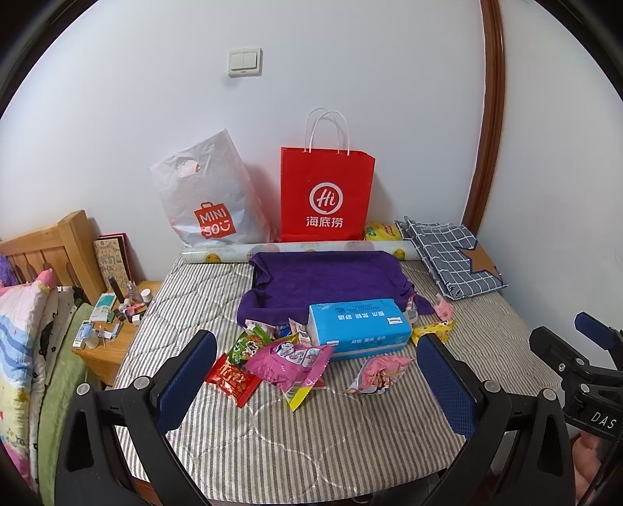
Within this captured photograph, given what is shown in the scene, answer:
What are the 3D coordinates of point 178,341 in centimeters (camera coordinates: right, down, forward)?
(-24.7, 13.6, 36.3)

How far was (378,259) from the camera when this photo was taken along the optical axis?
0.610 meters

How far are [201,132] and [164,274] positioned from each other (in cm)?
52.5

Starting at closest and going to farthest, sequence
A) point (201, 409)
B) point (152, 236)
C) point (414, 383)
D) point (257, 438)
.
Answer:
point (257, 438) < point (201, 409) < point (414, 383) < point (152, 236)

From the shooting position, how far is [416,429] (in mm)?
257

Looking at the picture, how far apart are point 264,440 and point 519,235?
0.837 m

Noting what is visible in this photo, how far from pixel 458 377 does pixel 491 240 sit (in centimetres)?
85.4

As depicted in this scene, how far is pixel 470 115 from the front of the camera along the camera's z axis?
1.870 ft

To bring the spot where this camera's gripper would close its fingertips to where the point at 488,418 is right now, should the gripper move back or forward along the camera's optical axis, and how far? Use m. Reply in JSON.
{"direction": "back", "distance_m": 0.083}

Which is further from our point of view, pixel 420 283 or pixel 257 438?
pixel 420 283

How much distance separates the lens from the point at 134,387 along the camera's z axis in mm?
56

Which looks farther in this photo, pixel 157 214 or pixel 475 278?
pixel 157 214

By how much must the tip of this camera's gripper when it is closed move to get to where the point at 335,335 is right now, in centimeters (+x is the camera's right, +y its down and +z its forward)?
(2.8, 6.7, 20.9)

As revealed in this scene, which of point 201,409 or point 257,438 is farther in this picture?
point 201,409

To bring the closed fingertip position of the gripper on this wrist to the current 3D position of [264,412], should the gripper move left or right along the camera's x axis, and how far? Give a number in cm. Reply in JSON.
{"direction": "left", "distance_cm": 7.0}

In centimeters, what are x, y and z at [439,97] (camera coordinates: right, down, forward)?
(38.3, -52.4, 54.0)

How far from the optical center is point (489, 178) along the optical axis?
0.648 meters

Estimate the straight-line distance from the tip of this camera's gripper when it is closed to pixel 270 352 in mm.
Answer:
203

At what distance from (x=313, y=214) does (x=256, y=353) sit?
1.296ft

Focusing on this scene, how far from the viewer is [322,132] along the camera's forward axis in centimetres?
58.8

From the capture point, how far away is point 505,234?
0.615 meters

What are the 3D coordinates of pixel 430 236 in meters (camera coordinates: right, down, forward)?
(0.350, -0.088, 0.677)

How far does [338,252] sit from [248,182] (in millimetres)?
287

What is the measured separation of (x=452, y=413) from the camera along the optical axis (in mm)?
66

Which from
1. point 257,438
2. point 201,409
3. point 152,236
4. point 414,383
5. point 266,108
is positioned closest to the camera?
point 257,438

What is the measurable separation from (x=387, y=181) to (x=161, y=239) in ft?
2.522

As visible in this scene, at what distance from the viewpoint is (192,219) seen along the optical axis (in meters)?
0.537
